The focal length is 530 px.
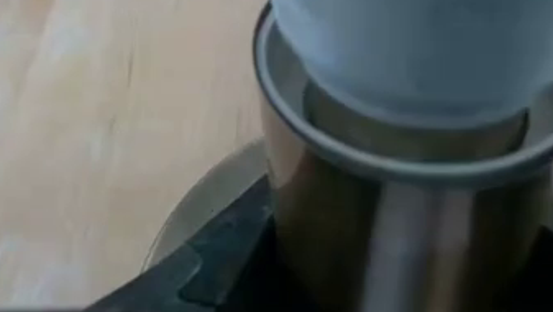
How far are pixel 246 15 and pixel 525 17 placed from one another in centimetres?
14.0

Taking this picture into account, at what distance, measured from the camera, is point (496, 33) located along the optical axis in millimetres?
50

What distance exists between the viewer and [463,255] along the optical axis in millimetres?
67

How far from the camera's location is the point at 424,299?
0.074 metres

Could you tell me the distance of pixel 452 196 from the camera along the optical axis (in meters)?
0.059

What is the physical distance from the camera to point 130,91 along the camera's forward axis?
0.164 meters

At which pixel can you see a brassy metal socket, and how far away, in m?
[414, 188], 0.058 m

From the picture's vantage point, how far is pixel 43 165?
15.0 centimetres

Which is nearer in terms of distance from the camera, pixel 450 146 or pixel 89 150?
pixel 450 146

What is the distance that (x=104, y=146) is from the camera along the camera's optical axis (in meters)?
0.153

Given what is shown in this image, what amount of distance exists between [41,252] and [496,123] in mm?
115

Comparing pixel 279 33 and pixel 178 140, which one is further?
pixel 178 140

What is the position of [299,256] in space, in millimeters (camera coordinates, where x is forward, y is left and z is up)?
(79, -4, -15)

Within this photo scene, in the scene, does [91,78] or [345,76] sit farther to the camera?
[91,78]

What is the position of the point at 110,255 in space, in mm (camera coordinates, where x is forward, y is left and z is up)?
(136, 39, -24)

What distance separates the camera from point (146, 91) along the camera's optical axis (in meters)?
0.164

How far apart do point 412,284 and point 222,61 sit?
0.376ft
